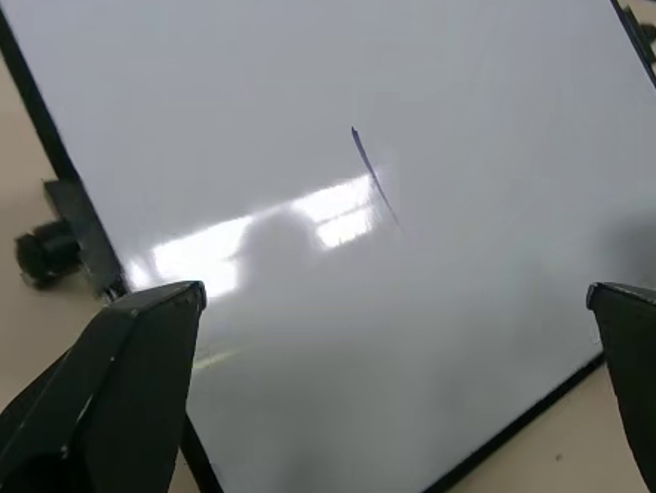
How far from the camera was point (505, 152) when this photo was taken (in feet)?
0.718

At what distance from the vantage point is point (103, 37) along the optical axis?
17.0cm

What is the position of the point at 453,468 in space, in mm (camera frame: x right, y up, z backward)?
(39, -70, -180)

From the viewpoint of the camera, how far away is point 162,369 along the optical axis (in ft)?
0.272

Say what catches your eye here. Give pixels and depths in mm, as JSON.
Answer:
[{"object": "board", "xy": [471, 116], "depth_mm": 217}]

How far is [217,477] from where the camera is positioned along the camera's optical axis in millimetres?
150

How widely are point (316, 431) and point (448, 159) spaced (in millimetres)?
104

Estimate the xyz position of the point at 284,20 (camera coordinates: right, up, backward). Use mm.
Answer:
(-14, 75, -195)

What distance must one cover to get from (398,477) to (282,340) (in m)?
0.053

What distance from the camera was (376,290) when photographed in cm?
18.2

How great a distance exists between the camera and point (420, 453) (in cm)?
17.4

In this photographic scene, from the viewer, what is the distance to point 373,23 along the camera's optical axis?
0.210 m

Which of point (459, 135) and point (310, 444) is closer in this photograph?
point (310, 444)

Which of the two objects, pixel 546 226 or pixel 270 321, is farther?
pixel 546 226

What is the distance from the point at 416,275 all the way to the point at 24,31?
13.4 cm

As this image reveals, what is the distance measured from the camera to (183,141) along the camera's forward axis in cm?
17.1

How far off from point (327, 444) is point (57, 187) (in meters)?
0.101
